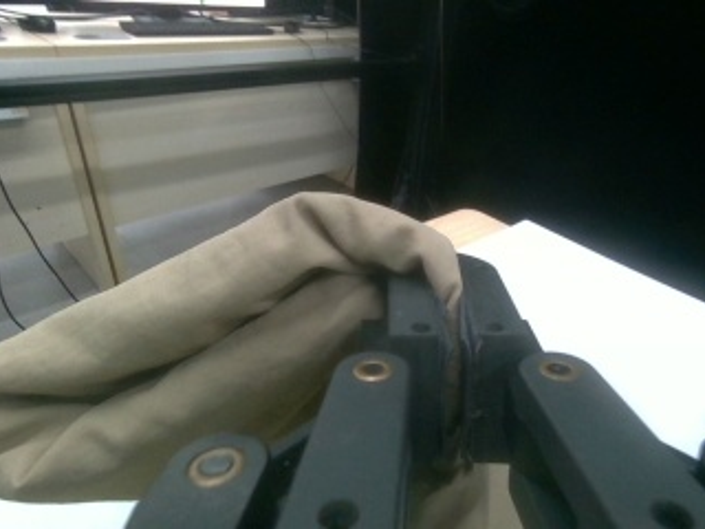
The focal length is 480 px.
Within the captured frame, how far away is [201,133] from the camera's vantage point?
1.48 meters

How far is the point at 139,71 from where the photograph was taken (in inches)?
40.52

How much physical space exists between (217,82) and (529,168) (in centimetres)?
86.7

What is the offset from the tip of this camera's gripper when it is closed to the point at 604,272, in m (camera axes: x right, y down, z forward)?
(0.288, 0.002, 0.444)

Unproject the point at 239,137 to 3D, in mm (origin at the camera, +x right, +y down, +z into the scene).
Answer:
(-358, -404, 1559)

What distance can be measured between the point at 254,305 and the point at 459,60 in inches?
58.59

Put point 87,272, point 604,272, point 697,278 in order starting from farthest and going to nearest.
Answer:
point 87,272 > point 697,278 > point 604,272

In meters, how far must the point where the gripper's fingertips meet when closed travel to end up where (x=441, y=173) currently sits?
1.53

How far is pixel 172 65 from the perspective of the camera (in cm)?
134.2

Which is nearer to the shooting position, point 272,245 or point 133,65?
point 272,245

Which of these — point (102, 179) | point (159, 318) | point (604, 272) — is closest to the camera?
point (159, 318)

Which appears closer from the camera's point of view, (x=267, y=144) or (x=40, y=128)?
(x=40, y=128)

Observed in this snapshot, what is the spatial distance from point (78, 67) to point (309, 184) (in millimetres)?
1147

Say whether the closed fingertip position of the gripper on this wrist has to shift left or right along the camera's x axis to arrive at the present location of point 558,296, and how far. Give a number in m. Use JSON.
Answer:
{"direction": "right", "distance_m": 0.207}

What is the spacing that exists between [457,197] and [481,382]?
1.58m

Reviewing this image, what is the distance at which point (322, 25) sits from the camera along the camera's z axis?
177.8cm

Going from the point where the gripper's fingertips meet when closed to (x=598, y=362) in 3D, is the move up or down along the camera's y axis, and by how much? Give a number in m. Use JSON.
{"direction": "down", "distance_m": 0.084}

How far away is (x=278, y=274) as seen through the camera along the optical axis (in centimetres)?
10.5

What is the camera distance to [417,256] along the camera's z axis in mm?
99

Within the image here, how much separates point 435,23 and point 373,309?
57.00 inches

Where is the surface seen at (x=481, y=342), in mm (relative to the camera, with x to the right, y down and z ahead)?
(21, 13, 78)

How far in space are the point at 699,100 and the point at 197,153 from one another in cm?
132.8

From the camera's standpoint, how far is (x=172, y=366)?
11.0cm

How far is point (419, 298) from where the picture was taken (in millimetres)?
91

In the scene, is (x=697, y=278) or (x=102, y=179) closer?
(x=697, y=278)

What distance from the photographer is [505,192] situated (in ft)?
4.73

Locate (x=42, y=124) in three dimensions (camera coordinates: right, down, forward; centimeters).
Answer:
(-73.5, -33.4, 120.1)
